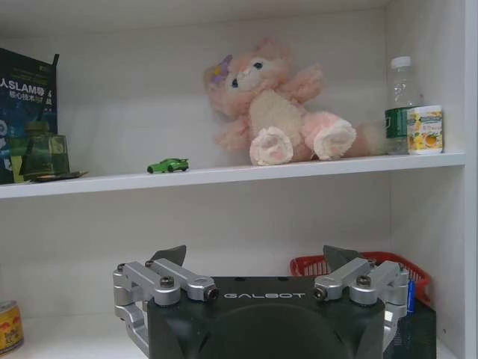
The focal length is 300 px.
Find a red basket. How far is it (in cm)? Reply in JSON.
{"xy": [314, 265], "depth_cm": 69.7}
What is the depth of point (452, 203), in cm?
47.9
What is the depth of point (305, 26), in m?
0.66
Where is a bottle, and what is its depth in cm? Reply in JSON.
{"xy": [404, 93], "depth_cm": 53.8}
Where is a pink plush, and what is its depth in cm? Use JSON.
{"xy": [251, 89], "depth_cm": 57.2}
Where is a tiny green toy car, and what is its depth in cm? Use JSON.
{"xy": [169, 164], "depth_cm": 51.3}
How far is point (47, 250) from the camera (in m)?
0.72
